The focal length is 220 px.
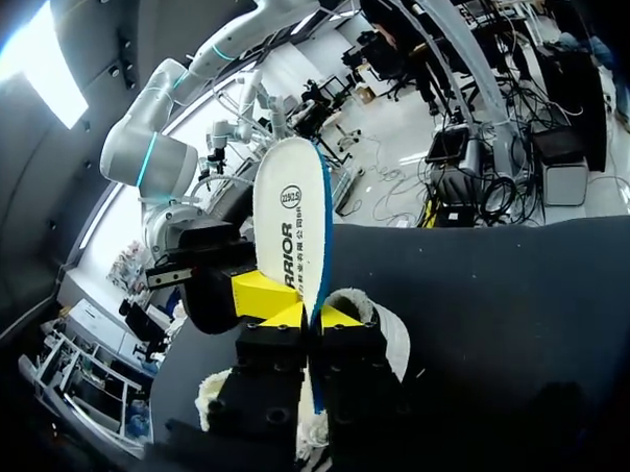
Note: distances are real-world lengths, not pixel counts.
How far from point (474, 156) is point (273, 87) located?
5279 mm

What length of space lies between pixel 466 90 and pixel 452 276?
7.767 feet

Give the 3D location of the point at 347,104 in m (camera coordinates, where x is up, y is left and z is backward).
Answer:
(2.833, -0.721, -4.128)

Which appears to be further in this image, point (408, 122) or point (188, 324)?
point (408, 122)

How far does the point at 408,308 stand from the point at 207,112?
5438 millimetres

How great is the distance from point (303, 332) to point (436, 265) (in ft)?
0.444

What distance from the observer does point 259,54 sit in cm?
428.2

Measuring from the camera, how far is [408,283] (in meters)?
0.178

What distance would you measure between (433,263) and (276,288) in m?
0.135

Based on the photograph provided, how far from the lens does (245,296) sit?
117 mm

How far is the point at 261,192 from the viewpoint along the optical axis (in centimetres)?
12.7

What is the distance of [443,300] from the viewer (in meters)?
0.144

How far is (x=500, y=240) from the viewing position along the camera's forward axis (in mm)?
131

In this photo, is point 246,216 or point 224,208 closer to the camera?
point 224,208

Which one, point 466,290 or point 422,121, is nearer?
point 466,290

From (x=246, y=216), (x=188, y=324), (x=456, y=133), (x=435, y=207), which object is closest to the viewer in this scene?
(x=188, y=324)

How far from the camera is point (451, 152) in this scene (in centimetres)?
80.5

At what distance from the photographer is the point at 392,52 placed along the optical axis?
2.194 meters

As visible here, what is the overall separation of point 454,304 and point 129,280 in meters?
5.281

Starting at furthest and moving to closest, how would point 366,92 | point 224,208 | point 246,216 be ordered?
1. point 366,92
2. point 246,216
3. point 224,208

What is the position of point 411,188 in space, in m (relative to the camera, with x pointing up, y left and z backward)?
(0.332, -0.679, -1.421)

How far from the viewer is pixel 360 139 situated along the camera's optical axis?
2584mm

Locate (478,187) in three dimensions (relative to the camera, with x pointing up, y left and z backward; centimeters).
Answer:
(20.7, -72.4, -76.3)
